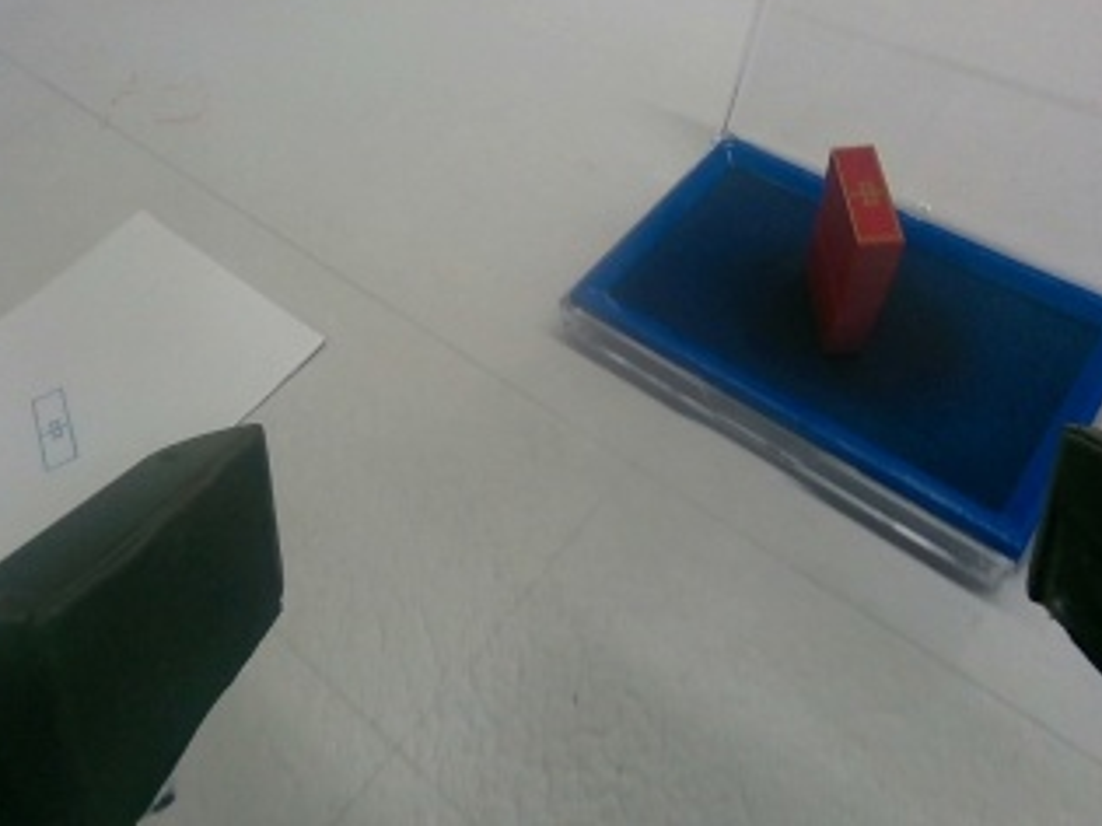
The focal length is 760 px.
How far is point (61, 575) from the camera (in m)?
0.059
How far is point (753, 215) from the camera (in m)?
0.232
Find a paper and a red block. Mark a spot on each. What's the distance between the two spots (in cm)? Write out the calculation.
Paper: pixel (148, 348), depth: about 24.6 cm
Red block: pixel (858, 236), depth: about 16.7 cm
Gap in the image plane: about 20.3 cm
Depth gap = 24.6 - 16.7 = 7.9 cm
Total distance = sqrt(gap in the image plane^2 + depth gap^2) = sqrt(20.3^2 + 7.9^2) = 21.8 cm
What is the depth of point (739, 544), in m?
0.193
